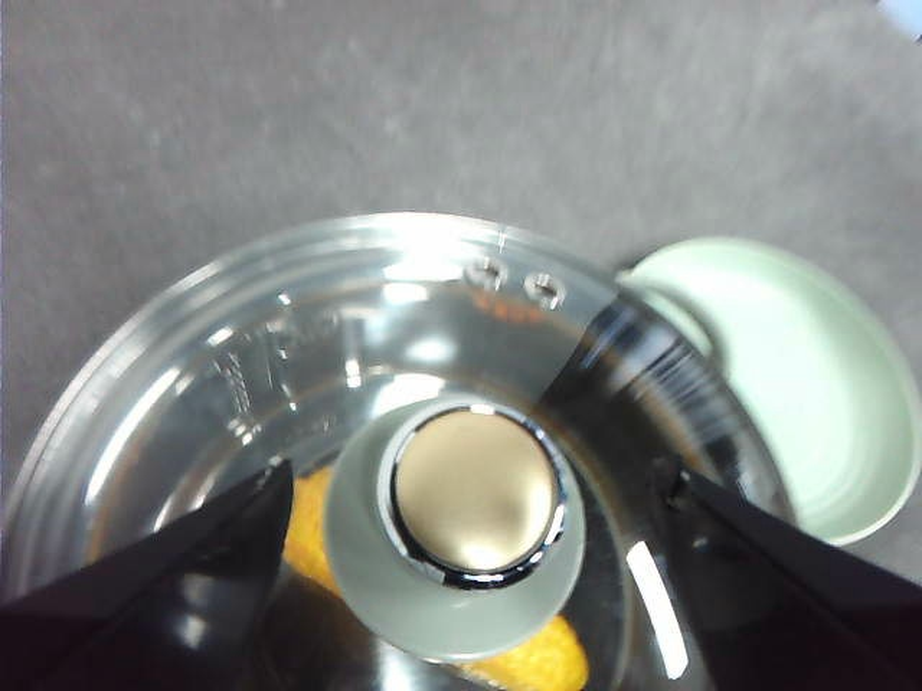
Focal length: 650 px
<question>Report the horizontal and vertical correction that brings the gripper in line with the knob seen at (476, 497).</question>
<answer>right: 0.1cm; down: 1.7cm</answer>
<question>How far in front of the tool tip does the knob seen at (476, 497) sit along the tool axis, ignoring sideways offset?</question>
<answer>1.9cm</answer>
